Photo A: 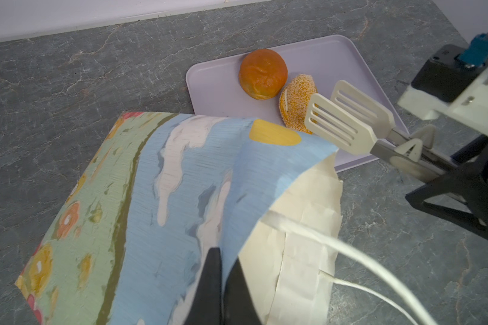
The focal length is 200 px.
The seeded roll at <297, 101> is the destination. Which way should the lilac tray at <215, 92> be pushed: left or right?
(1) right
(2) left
1
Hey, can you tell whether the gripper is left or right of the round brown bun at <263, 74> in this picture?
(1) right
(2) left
2
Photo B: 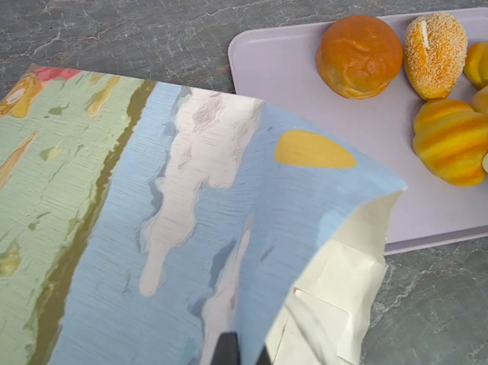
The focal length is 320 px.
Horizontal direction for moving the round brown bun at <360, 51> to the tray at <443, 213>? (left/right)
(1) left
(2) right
2
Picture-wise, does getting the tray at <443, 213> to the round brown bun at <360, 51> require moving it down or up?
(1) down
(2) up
2
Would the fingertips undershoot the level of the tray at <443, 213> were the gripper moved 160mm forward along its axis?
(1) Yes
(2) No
1
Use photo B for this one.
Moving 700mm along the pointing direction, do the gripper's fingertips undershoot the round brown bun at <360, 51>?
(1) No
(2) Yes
1
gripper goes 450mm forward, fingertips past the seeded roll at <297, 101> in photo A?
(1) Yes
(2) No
1
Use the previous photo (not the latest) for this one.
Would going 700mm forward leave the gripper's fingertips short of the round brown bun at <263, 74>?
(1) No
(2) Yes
1
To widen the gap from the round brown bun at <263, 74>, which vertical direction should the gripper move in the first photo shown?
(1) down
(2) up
1
